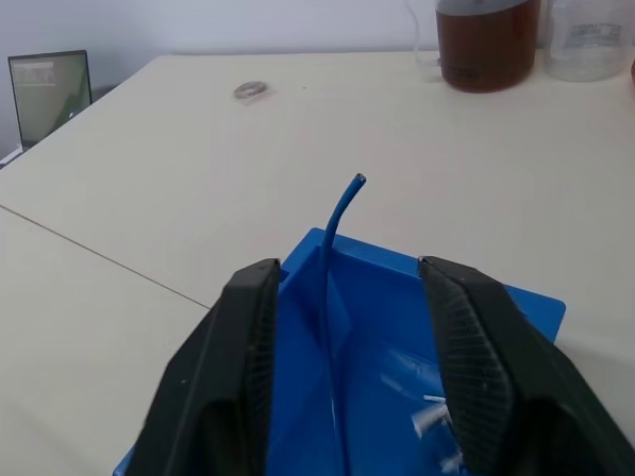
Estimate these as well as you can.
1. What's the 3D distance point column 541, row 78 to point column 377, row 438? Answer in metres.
Estimated: 0.396m.
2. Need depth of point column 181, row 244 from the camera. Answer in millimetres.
Looks like 397mm.
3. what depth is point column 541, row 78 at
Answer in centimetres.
Approximately 43.1cm.
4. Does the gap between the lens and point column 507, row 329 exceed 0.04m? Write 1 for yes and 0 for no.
1
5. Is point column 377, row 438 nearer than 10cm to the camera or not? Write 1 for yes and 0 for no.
0
